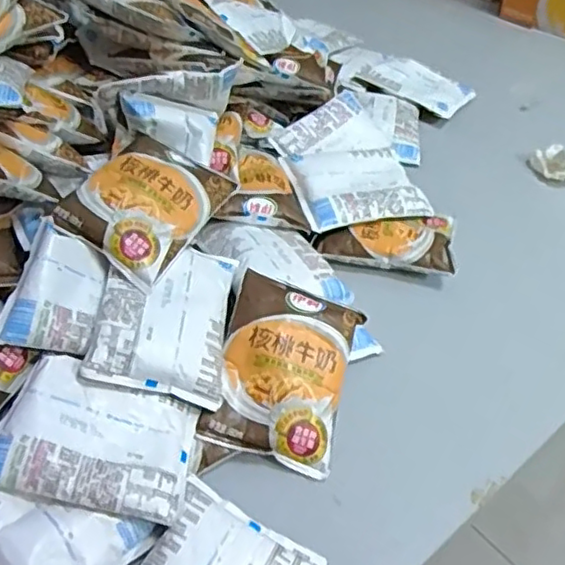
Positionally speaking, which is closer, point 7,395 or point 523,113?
point 7,395

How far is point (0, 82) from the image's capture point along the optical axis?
401 millimetres

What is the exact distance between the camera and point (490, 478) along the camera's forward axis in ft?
1.505

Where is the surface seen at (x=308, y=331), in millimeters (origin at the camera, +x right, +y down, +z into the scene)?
(18, 34, 469)

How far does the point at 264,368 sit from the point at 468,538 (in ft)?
2.984

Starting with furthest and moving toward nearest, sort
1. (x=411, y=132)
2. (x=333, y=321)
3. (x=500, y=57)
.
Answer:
1. (x=500, y=57)
2. (x=411, y=132)
3. (x=333, y=321)

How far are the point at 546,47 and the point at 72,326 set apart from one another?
31.88 inches

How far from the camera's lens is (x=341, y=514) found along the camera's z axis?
436 mm

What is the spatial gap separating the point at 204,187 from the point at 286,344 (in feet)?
0.458

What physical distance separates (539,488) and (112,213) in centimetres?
126.5

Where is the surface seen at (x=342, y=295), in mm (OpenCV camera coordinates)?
(47, 9, 524)

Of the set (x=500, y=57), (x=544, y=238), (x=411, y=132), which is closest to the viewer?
(x=544, y=238)

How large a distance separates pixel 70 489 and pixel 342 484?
0.591 feet

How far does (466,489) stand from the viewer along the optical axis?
17.78 inches

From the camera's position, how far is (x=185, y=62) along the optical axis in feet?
1.731

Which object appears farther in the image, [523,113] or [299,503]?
[523,113]

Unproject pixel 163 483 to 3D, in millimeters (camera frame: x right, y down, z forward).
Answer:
(-75, 123, 400)

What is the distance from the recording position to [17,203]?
18.30 inches

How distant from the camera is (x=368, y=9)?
3.202ft

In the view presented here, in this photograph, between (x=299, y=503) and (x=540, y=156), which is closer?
(x=299, y=503)

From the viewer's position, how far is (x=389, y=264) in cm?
57.2

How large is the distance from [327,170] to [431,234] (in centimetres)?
11.3

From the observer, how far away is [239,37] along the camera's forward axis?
565 mm
